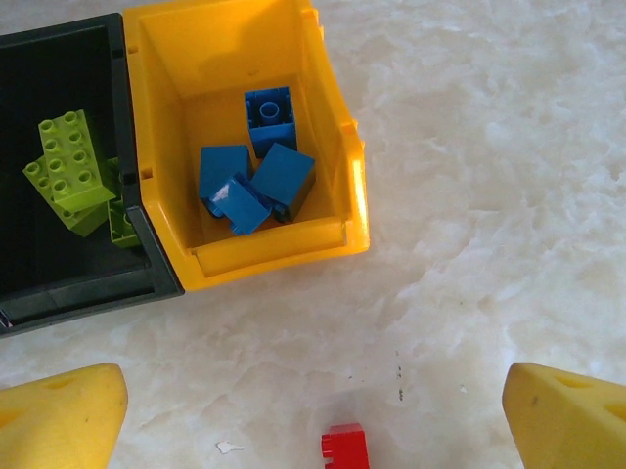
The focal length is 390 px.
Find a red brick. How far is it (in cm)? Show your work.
Pixel: (345, 447)
Edges: (321, 446), (367, 446)
Span in the image = 367 - 321 = 46 px
Actual span: about 2.5 cm
Depth = focal length * actual span / span in the image = 390 * 2.5 / 46 = 21.2 cm
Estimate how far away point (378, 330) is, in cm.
25.8
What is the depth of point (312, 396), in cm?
24.6
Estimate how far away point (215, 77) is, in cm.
30.3
